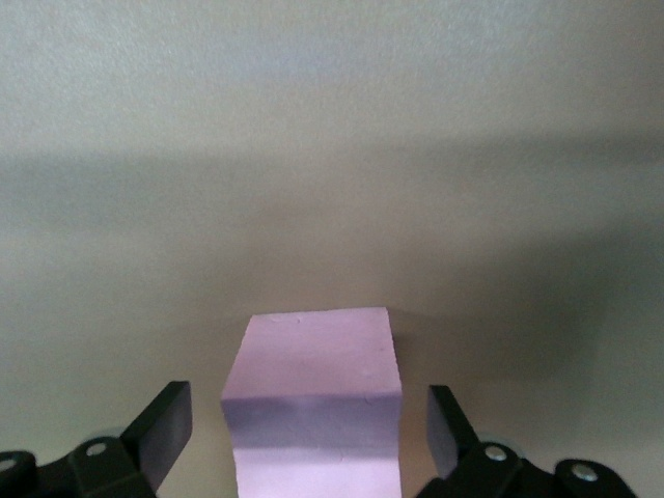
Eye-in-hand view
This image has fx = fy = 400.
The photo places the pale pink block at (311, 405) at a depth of 0.14 m.
